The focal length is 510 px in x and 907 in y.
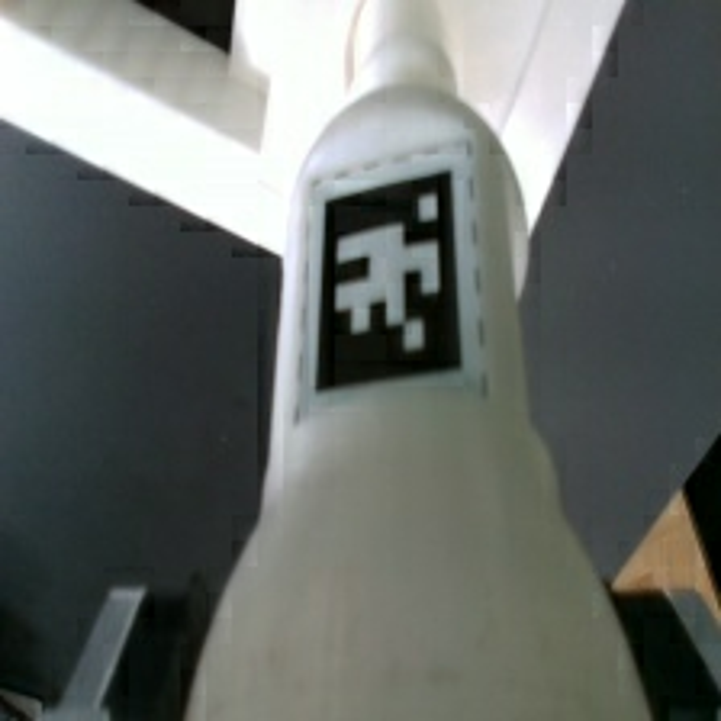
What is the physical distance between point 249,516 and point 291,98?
0.17 m

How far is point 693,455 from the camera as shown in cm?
26.5

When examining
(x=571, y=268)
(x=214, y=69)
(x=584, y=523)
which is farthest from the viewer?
(x=584, y=523)

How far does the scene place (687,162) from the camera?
20.0 centimetres

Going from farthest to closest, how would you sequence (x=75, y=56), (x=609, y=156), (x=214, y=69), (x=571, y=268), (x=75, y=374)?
1. (x=75, y=374)
2. (x=571, y=268)
3. (x=609, y=156)
4. (x=214, y=69)
5. (x=75, y=56)

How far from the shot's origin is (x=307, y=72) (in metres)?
0.15

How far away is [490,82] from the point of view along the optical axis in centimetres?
15.6

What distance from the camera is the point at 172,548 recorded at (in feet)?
0.97

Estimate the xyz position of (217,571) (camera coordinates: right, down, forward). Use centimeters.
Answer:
(-8.8, 7.3, 30.3)

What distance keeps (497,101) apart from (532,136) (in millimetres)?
13

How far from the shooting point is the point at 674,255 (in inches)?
8.55

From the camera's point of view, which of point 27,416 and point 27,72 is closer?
point 27,72

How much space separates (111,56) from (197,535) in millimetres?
173

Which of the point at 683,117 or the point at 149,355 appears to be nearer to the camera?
the point at 683,117

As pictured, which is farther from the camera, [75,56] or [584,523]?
[584,523]

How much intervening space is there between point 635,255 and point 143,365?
22.2cm

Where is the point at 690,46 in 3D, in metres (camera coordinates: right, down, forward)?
(0.116, -0.062, 0.182)

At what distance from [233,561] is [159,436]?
0.221ft

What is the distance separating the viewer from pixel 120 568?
302 millimetres

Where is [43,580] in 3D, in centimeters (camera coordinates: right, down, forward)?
(-19.3, 7.6, 30.6)

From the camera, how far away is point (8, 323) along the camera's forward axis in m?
0.23

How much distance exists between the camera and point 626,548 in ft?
0.97

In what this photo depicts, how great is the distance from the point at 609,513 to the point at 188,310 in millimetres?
230
